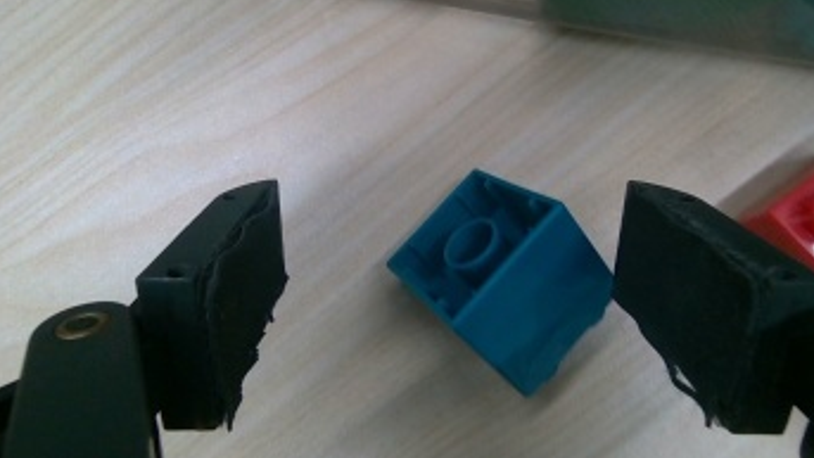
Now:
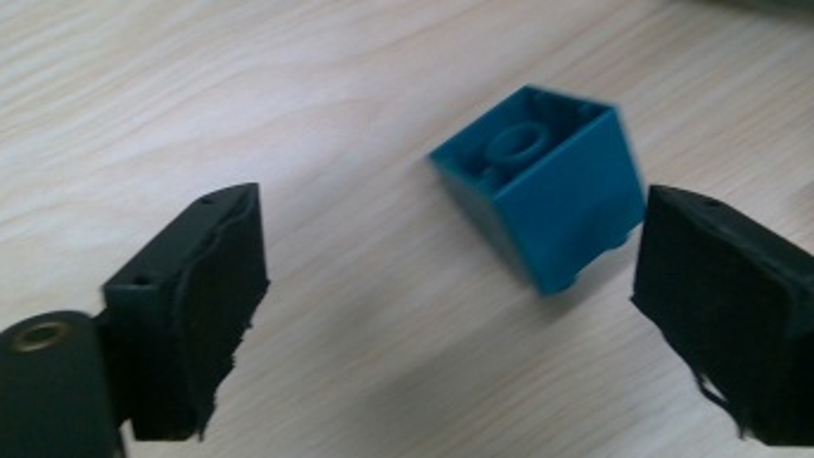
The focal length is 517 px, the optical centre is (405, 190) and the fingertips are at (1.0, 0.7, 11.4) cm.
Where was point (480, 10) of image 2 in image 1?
[366, 68]
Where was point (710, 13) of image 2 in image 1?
[593, 47]
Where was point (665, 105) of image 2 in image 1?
[553, 148]
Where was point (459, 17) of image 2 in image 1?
[345, 78]
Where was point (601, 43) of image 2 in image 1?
[487, 90]
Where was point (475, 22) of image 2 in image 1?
[362, 81]
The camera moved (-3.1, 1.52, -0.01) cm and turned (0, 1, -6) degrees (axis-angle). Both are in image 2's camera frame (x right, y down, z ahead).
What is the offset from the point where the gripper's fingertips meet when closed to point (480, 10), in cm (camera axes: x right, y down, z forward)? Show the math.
Same point in image 1: (366, 68)
Lens distortion: small
Without the rotation = (366, 68) rotated by (0, -1, 6) degrees = (370, 64)
Shift in x = 370 − 480 = -110 px
Pixels from centre = 370 − 405 = -35 px
Depth = (focal length × move right − pixels from centre × move ahead) ÷ shift = (517 × (-3.1) − (-35) × (-0.01)) ÷ (-110) = (-1602.7 − 0.35) ÷ (-110) = -1603.05 ÷ (-110) = 14.6 cm
Right of the camera = (x − centre x) × depth ÷ focal length = (480 − 405) × 14.6 ÷ 517 = 2.1 cm
Down from the camera = (y − centre y) × depth ÷ focal length = (10 − 190) × 14.6 ÷ 517 = -5.1 cm
Offset = (right, down, depth) − fingertips = (2.1, -5.1, 14.6) − (1.0, 0.7, 11.4) = (1.1, -5.8, 3.2) cm
Between the fingers? no
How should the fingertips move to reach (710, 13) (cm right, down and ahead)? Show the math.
Same point in image 1: (593, 47)
Lens distortion: small
Without the rotation = (593, 47) rotated by (0, -1, 6) degrees = (597, 68)
Shift in x = 597 − 710 = -113 px
Pixels from centre = 597 − 405 = 192 px
Depth = (focal length × move right − pixels from centre × move ahead) ÷ shift = (517 × (-3.1) − 192 × (-0.01)) ÷ (-113) = (-1602.7 − (-1.92)) ÷ (-113) = -1600.78 ÷ (-113) = 14.2 cm
Right of the camera = (x − centre x) × depth ÷ focal length = (710 − 405) × 14.2 ÷ 517 = 8.4 cm
Down from the camera = (y − centre y) × depth ÷ focal length = (13 − 190) × 14.2 ÷ 517 = -4.9 cm
Offset = (right, down, depth) − fingertips = (8.4, -4.9, 14.2) − (1.0, 0.7, 11.4) = (7.4, -5.6, 2.8) cm
Between the fingers? no
